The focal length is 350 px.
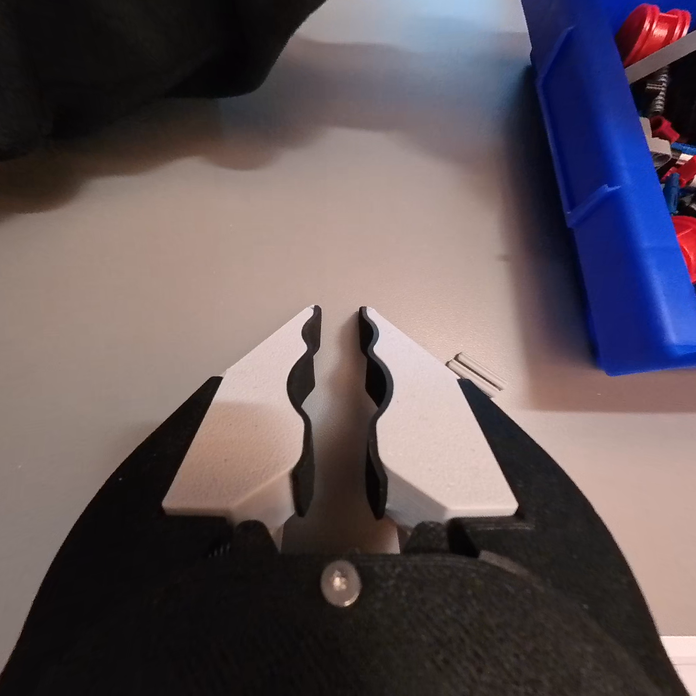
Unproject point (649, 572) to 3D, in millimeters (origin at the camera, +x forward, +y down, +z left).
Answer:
(135, 84, -113)

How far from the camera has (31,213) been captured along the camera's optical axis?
0.526ft

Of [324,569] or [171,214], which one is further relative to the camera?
[171,214]

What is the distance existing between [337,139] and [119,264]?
12.5cm

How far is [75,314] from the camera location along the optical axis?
0.487 feet

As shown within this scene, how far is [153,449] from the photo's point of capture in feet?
0.240

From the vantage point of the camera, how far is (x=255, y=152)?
6.94 inches

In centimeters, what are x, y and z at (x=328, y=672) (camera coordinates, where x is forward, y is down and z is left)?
(4.2, 3.9, 0.2)

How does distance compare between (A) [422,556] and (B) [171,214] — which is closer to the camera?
(A) [422,556]

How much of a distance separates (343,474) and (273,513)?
0.070 metres

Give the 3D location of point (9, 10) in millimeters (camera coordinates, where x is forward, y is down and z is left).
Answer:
(102, -104, 105)

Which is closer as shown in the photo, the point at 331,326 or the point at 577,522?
the point at 577,522

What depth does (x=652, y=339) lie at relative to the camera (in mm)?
109

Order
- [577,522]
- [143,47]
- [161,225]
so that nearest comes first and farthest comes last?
[577,522] < [143,47] < [161,225]

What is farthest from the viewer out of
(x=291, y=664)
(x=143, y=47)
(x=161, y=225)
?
(x=161, y=225)

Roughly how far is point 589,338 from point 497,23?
0.202 m

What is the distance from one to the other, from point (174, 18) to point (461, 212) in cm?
13.9

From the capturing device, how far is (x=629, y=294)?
117mm

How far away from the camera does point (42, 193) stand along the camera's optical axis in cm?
16.4

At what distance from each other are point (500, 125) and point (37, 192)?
0.240 metres

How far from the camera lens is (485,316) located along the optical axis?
159 millimetres

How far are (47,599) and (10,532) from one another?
0.113 metres

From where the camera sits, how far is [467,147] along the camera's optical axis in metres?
0.185
